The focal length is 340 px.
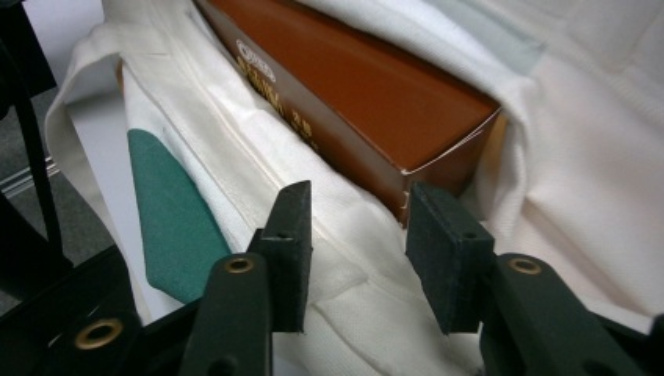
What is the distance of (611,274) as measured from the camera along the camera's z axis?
136 mm

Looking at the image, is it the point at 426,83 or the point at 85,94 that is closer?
the point at 426,83

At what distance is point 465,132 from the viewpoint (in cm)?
11.7

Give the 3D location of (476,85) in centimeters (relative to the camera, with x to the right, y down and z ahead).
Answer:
(5.4, -3.8, 12.6)

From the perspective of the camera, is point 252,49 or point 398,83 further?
point 252,49

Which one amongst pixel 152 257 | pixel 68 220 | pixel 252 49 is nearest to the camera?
pixel 152 257

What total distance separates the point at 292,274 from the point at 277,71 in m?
0.11

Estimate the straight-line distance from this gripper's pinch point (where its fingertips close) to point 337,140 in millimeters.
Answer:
38

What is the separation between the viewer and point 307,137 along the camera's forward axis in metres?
0.16

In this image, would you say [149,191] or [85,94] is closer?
[149,191]

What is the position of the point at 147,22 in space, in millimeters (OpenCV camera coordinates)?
(-116, -105, 214)

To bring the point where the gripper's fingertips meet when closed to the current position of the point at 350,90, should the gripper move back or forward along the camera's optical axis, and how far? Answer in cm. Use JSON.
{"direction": "forward", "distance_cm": 2.2}

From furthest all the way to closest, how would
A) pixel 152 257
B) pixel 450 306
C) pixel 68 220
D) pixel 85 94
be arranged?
pixel 68 220 → pixel 85 94 → pixel 152 257 → pixel 450 306

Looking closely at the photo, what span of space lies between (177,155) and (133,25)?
11.4cm

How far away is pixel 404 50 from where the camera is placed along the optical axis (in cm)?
14.3

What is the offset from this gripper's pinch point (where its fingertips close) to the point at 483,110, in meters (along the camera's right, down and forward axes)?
(0.045, -0.034, 0.009)

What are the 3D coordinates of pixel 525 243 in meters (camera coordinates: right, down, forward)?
(0.082, 0.024, 0.144)

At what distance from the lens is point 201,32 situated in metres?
0.21

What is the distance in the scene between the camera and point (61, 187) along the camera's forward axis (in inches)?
40.53

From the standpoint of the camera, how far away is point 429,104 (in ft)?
0.41

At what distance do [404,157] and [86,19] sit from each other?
332 millimetres

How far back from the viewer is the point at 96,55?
0.20 m

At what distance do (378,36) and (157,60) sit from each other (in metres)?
0.13

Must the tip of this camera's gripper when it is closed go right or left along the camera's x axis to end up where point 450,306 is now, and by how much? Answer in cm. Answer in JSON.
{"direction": "right", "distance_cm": 1.8}

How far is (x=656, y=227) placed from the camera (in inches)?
5.46

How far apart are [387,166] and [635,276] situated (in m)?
0.11

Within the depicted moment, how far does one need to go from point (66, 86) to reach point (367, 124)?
0.21 meters
